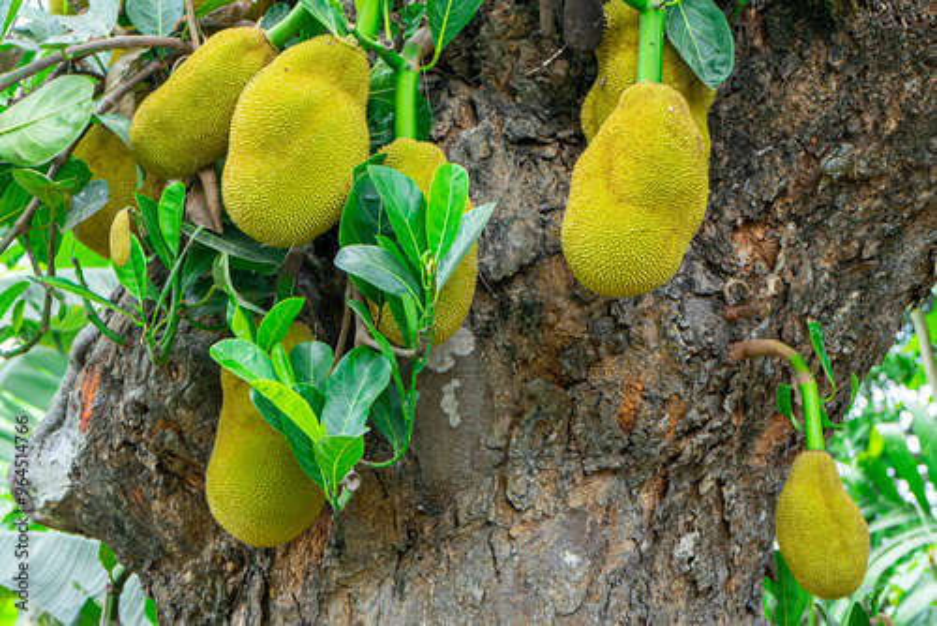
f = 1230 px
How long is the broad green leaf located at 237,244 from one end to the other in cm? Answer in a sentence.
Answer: Lengthwise, the broad green leaf located at 237,244 comes in at around 14 centimetres.
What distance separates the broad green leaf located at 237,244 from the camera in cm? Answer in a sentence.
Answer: The scene depth at the broad green leaf located at 237,244 is 168 centimetres.
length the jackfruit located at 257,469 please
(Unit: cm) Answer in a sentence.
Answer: The real-world length of the jackfruit located at 257,469 comes to approximately 29 centimetres.
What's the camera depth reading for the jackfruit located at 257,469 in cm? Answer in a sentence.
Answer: Looking through the camera, the jackfruit located at 257,469 is about 161 centimetres away.
